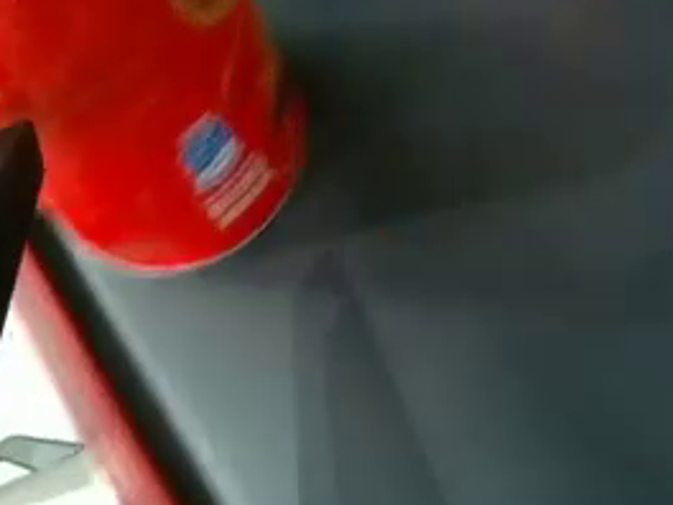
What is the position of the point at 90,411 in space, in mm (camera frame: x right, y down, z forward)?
(-58, 37, 198)

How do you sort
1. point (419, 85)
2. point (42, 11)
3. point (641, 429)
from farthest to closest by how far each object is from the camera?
point (419, 85)
point (641, 429)
point (42, 11)

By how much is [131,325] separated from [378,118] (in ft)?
0.256

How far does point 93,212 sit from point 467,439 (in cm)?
9.0

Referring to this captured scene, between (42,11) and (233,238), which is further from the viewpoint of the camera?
(233,238)

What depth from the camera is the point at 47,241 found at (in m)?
0.209

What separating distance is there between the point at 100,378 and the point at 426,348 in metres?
0.075

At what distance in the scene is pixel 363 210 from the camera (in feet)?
0.653

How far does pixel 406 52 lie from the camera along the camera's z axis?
0.694 feet

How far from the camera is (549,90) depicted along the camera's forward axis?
0.202 metres

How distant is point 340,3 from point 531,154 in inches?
2.61

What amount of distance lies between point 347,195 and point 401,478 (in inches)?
2.56

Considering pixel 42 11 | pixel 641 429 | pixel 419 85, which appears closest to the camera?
pixel 42 11

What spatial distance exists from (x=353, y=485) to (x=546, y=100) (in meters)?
0.099

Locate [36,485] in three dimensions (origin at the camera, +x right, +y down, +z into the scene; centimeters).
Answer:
(-32.8, 25.4, 92.3)

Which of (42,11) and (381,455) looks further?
(381,455)

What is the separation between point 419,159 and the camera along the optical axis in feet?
0.659

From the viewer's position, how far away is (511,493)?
0.572ft

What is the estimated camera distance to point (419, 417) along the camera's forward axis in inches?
7.16

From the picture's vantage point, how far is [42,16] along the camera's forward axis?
11.4 centimetres

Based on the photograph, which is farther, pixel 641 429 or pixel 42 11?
pixel 641 429

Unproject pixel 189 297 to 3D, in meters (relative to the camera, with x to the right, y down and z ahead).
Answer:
(-0.035, 0.010, 0.198)

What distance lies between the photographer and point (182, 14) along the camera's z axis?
0.438 ft
